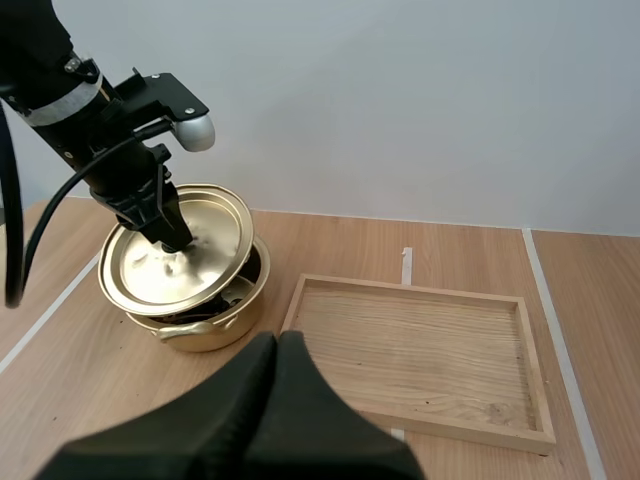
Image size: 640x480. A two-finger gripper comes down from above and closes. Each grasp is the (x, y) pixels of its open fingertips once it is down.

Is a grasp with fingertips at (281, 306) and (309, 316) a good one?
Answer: No

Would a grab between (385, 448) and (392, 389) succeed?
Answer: Yes

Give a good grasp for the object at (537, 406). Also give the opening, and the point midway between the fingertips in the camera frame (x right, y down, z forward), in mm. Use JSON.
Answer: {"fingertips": [[395, 435], [398, 401]], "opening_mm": 33, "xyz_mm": [68, 162, 359]}

